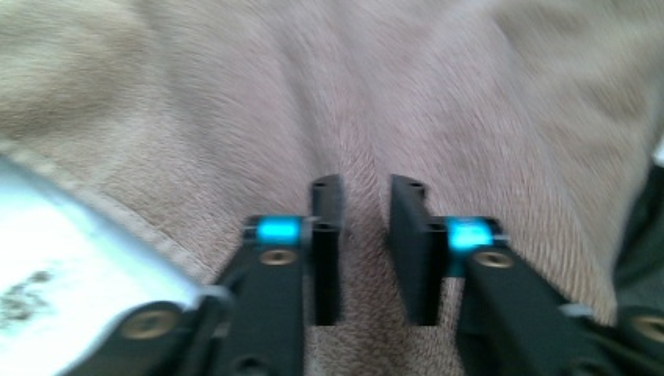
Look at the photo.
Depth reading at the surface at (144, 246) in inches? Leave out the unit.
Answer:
4.7
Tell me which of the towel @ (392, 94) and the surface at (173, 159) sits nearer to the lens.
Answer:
surface at (173, 159)
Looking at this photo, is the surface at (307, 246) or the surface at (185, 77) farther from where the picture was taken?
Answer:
surface at (185, 77)
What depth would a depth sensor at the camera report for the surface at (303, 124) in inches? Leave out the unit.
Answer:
6.2
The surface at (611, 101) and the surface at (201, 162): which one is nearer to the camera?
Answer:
surface at (201, 162)
